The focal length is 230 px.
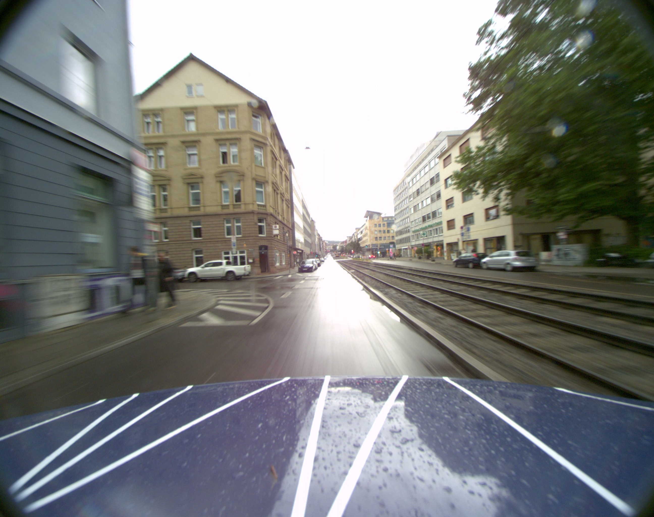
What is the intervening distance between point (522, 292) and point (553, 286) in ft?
11.4

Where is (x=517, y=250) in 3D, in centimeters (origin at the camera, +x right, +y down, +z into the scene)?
(1904, -112, 2314)

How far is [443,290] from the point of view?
34.4 feet

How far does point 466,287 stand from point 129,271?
529 inches

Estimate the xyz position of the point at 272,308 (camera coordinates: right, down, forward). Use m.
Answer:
(-1.96, 1.67, 8.05)

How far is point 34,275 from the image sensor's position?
4.78m

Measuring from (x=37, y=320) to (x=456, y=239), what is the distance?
38341mm

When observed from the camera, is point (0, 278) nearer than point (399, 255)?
Yes

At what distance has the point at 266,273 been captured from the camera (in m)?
24.1

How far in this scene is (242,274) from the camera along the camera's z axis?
754 inches

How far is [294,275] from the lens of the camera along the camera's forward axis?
23.9 m

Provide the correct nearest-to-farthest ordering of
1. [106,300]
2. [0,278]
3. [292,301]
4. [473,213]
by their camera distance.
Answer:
1. [0,278]
2. [106,300]
3. [292,301]
4. [473,213]

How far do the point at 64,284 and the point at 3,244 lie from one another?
113cm

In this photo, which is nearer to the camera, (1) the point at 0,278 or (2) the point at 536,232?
(1) the point at 0,278

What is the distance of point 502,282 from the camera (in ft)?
37.5

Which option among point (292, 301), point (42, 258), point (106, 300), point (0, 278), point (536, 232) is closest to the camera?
point (0, 278)

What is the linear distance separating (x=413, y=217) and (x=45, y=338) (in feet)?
187

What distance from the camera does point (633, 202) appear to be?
16.1m

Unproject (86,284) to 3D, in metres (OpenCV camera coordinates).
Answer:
(-6.10, 0.59, 5.80)

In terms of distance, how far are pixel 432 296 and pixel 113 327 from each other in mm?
10351

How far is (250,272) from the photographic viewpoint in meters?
20.7

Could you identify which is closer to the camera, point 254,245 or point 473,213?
point 254,245

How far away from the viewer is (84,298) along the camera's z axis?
5.80 meters
